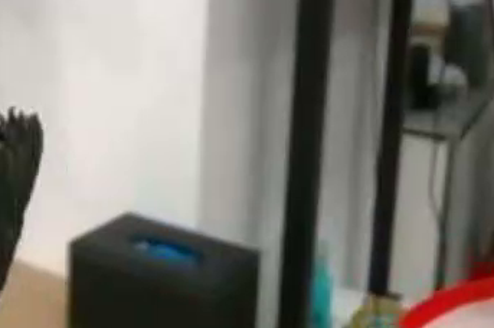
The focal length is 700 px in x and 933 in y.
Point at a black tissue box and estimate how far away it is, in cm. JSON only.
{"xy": [164, 297], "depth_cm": 78.6}
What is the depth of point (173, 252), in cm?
85.3
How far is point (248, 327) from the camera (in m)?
0.865
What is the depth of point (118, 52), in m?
0.923
